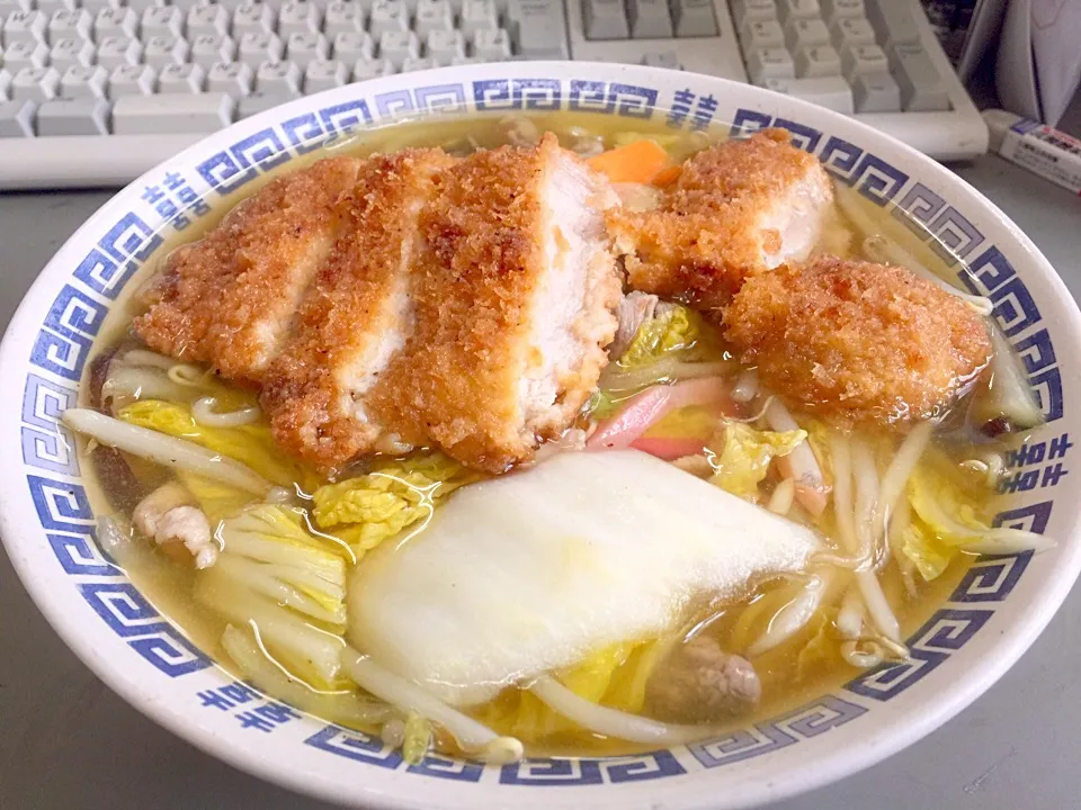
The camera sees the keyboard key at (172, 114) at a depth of 341 millimetres.
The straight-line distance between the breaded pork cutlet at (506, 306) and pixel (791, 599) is 86 millimetres.
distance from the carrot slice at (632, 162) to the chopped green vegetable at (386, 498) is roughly 125 millimetres
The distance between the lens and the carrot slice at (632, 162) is 310 millimetres.
